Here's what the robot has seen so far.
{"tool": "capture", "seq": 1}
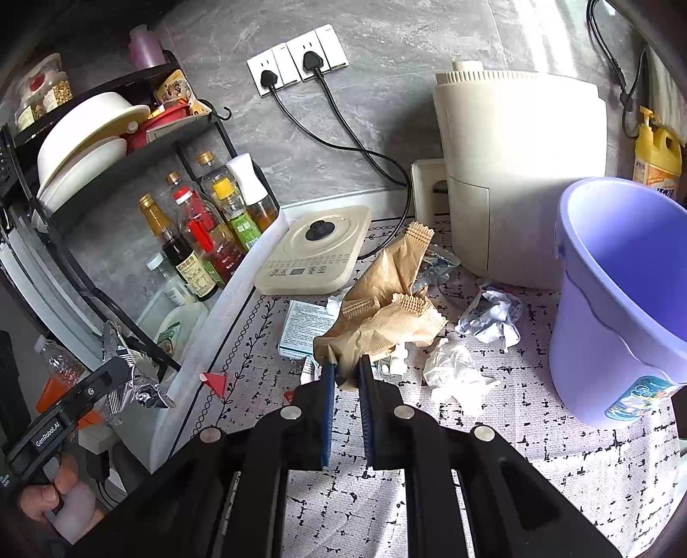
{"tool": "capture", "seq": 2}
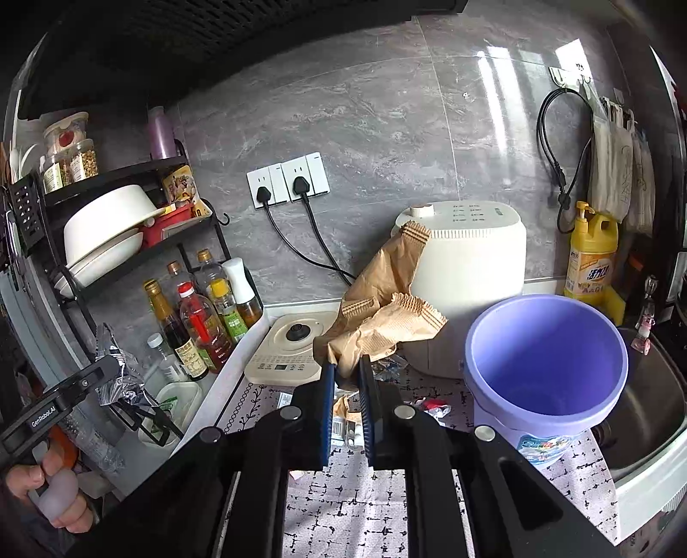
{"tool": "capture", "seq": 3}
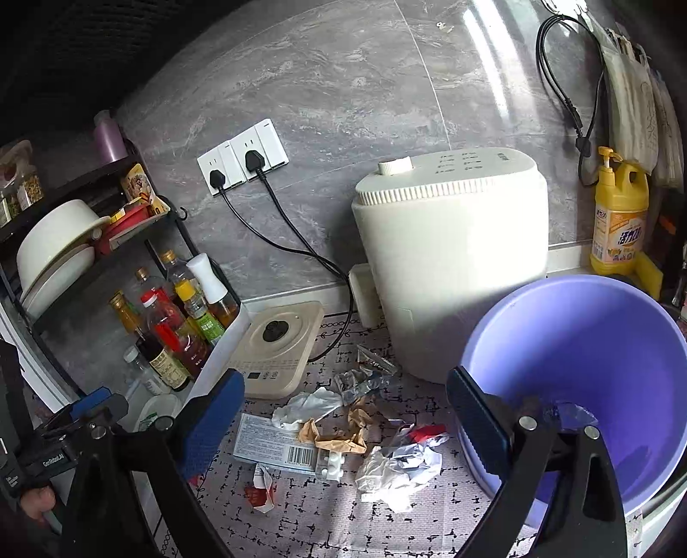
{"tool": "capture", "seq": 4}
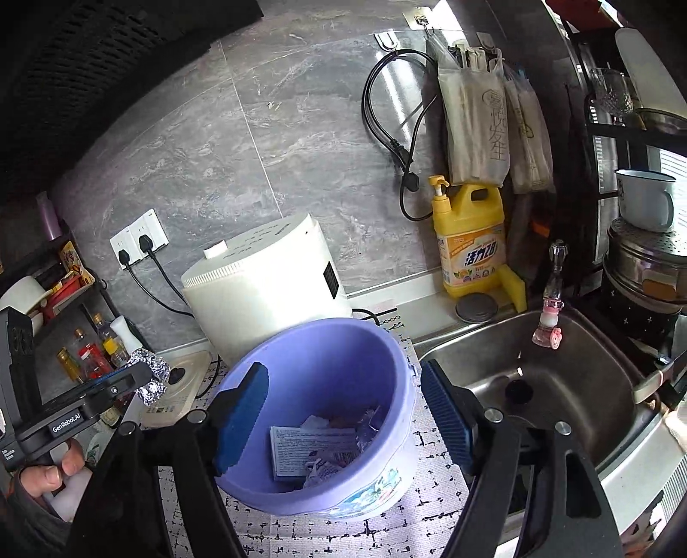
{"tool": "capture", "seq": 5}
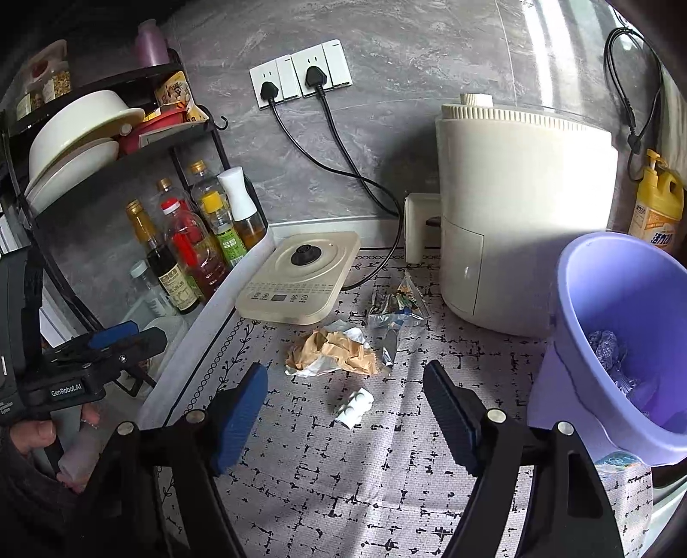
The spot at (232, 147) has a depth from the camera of forty-five centimetres.
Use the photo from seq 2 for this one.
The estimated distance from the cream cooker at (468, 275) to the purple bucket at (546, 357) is seventeen centimetres.
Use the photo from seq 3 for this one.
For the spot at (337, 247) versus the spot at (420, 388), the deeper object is the spot at (337, 247).
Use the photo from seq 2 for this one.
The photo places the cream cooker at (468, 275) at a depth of thirty-one centimetres.
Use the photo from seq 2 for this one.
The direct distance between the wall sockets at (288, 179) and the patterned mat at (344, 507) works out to fifty-eight centimetres.
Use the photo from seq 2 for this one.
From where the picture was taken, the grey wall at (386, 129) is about forty-three centimetres away.
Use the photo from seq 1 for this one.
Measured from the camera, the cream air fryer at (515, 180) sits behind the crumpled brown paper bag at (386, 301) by seven centimetres.
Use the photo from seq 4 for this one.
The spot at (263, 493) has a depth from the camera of thirteen centimetres.
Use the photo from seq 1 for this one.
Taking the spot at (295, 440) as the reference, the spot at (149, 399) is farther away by eleven centimetres.
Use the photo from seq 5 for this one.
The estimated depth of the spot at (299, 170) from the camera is forty-six centimetres.
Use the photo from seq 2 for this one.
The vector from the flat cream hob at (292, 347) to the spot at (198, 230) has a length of thirty-three centimetres.
